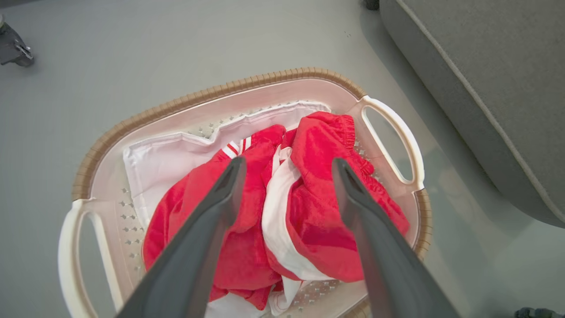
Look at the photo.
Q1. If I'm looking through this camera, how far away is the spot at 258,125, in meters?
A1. 0.282

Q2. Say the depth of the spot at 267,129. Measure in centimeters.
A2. 28.2

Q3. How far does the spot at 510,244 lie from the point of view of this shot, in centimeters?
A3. 39.0

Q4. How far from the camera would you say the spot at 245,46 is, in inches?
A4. 16.6

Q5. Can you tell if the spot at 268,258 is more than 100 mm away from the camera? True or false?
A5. True

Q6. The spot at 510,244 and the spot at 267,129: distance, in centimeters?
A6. 51.4

